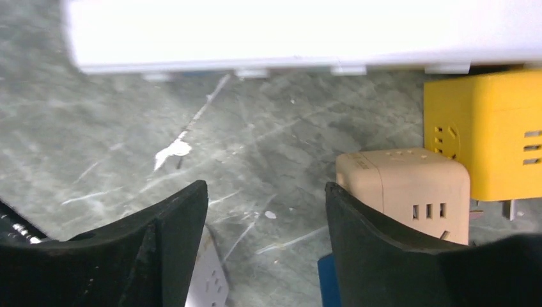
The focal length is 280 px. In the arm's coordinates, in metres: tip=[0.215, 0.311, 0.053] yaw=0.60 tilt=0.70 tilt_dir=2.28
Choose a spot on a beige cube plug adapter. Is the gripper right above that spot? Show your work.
Beige cube plug adapter: at (409, 182)
Spot straight below the gripper: (274, 167)
Gap right in the image: about 0.071 m
Gap up in the image: about 0.007 m (measured parallel to the ground, though from here the point appears below the landing spot)
Image right, in the arm's axes = (cos(yaw), sin(yaw)) = (cos(0.60), sin(0.60)) = (0.825, 0.565)
Image up, in the arm's axes = (-sin(yaw), cos(yaw)) = (-0.565, 0.825)
Move = gap right * image right + gap up * image up = 0.071 * (0.825, 0.565) + 0.007 * (-0.565, 0.825) = (0.055, 0.046) m
Target = tip + move = (0.215, 0.311) + (0.055, 0.046) = (0.270, 0.357) m
Length of the move = sqrt(0.055^2 + 0.046^2) = 0.072 m
Lined up (within 0.02 m)? 0.072 >= 0.02, so no
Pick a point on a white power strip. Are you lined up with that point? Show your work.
White power strip: at (208, 290)
Spot straight below the gripper: (274, 167)
Gap right in the image: about -0.041 m
Gap up in the image: about -0.075 m
Image right, in the arm's axes = (cos(yaw), sin(yaw)) = (cos(0.60), sin(0.60)) = (0.825, 0.565)
Image up, in the arm's axes = (-sin(yaw), cos(yaw)) = (-0.565, 0.825)
Move = gap right * image right + gap up * image up = -0.041 * (0.825, 0.565) + (-0.075) * (-0.565, 0.825) = (0.009, -0.085) m
Target = tip + move = (0.215, 0.311) + (0.009, -0.085) = (0.224, 0.226) m
Length of the move = sqrt(0.009^2 + (-0.085)^2) = 0.085 m
Lined up (within 0.02 m)? 0.085 >= 0.02, so no
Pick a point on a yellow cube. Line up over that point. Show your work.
Yellow cube: at (482, 109)
Spot straight below the gripper: (274, 167)
Gap right in the image: about 0.099 m
Gap up in the image: about 0.042 m
Image right, in the arm's axes = (cos(yaw), sin(yaw)) = (cos(0.60), sin(0.60)) = (0.825, 0.565)
Image up, in the arm's axes = (-sin(yaw), cos(yaw)) = (-0.565, 0.825)
Move = gap right * image right + gap up * image up = 0.099 * (0.825, 0.565) + 0.042 * (-0.565, 0.825) = (0.058, 0.091) m
Target = tip + move = (0.215, 0.311) + (0.058, 0.091) = (0.273, 0.402) m
Length of the move = sqrt(0.058^2 + 0.091^2) = 0.108 m
Lined up already (within 0.02 m)? 0.108 >= 0.02, so no
